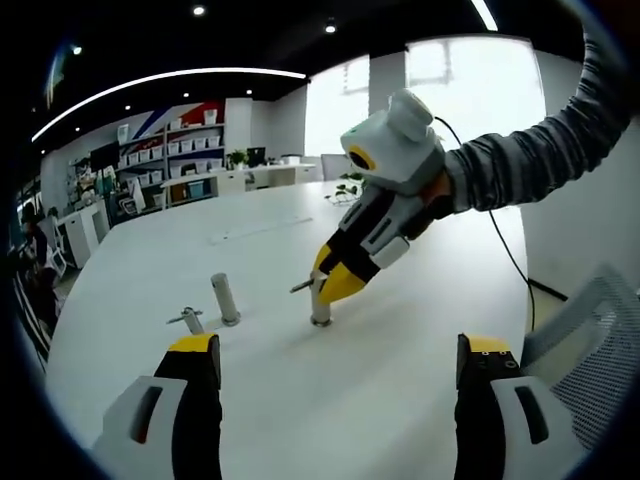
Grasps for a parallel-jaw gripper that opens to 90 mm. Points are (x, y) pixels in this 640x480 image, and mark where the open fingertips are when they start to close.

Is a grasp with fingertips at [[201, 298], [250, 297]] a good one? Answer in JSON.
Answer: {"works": true}

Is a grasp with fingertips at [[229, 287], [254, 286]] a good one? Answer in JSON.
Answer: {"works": false, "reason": "slips"}

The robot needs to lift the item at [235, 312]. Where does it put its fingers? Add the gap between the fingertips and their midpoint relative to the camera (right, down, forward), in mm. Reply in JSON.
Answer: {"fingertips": [[209, 303], [240, 293]], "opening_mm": 41, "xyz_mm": [-126, 63, 219]}

